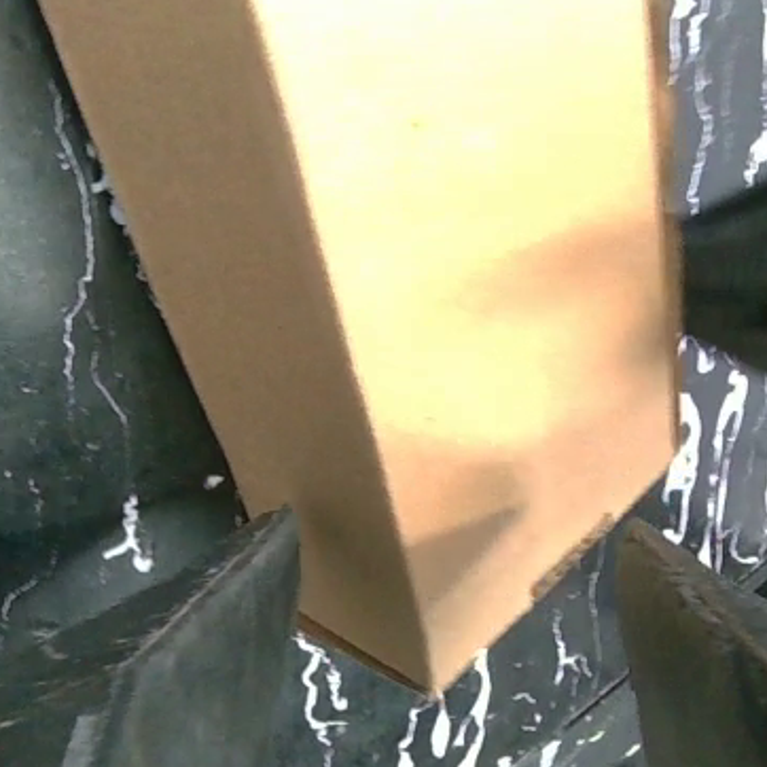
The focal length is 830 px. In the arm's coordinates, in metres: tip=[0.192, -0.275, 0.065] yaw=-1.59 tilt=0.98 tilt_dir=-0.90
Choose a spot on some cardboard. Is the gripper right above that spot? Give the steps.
Cardboard: pixel (378, 132)
Spot straight below the gripper: (453, 539)
Offset right in the image ≈ -0.017 m
Offset up in the image ≈ 0.069 m
Image right, in the arm's axes = (cos(yaw), sin(yaw)) = (cos(-1.59), sin(-1.59)) = (-0.019, -1.000)
Image up, in the arm's axes = (-sin(yaw), cos(yaw)) = (1.000, -0.019)
Move = offset right × image right + offset up × image up = -0.017 × (-0.019, -1.000) + 0.069 × (1.000, -0.019) = (0.069, 0.016) m
Goal = tip + move = (0.192, -0.275) + (0.069, 0.016) = (0.261, -0.259) m
Length of the move = √(0.069² + 0.016²) = 0.071 m
Lined up (within 0.02 m)? 0.071 ≥ 0.02, so no
